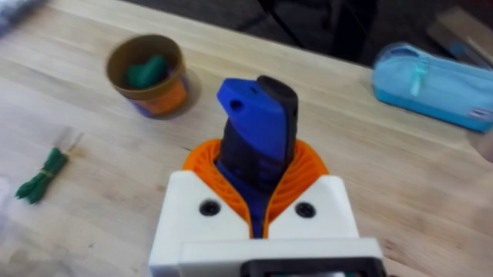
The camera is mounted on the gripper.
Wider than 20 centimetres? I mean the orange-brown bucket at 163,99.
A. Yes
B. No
B
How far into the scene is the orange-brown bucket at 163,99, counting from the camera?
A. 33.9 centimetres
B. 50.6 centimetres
B
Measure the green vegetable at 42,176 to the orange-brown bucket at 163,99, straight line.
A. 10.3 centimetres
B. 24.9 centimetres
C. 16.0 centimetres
B
